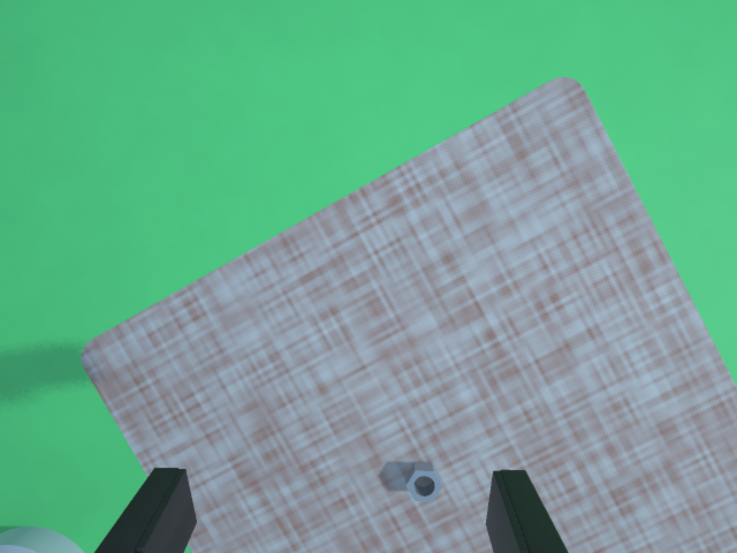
Operator: For this image, determine the depth of the nut @ (427,490).
Robot: Around 25.6 cm
Operator: For the log: distance between the point at (344,280) and the nut @ (427,490)?
Robot: Around 14.0 cm
Operator: How far into the scene is the point at (33,282), counting from the camera?
Robot: Around 26.3 cm
Operator: i need the depth for the point at (409,118)
Robot: Around 24.5 cm
Operator: depth from camera for the point at (485,311)
Robot: Around 25.1 cm
